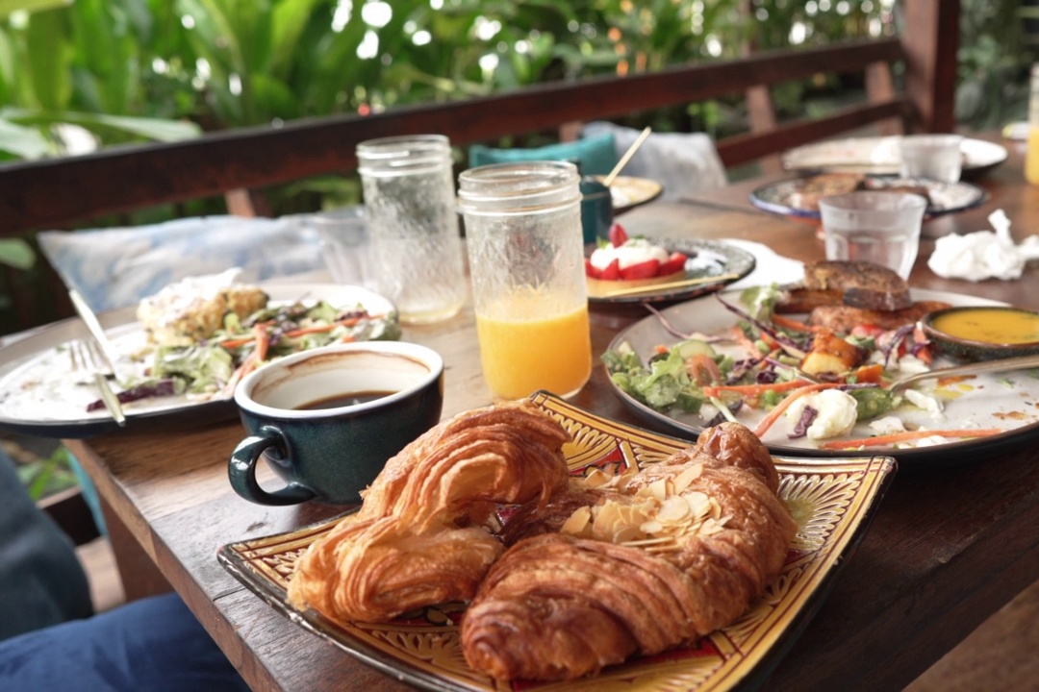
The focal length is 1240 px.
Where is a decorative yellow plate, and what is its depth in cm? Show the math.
Location: (686, 668)
Opposite edges: (258, 594), (853, 544)
Size in the image = √((853 - 258)² + (594 - 544)²) = 597 px
True size ≈ 23.1 cm
Depth = focal length · true size / size in the image = 1240 · 23.1 / 597 = 48.0 cm
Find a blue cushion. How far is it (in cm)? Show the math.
Location: (176, 255)
Opposite edges: (53, 265), (316, 243)
Size in the image = √((316 - 53)² + (265 - 243)²) = 264 px
True size ≈ 26.8 cm
Depth = focal length · true size / size in the image = 1240 · 26.8 / 264 = 125.9 cm
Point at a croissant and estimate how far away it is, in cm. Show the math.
Location: (632, 564)
Opposite edges: (465, 651), (777, 485)
Size in the image = √((777 - 465)² + (651 - 485)²) = 353 px
True size ≈ 13.2 cm
Depth = focal length · true size / size in the image = 1240 · 13.2 / 353 = 46.4 cm
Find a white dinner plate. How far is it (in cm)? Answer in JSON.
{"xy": [959, 401], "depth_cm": 68.1}
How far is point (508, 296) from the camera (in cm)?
72.3
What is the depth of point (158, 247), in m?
1.25
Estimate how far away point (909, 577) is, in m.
0.54
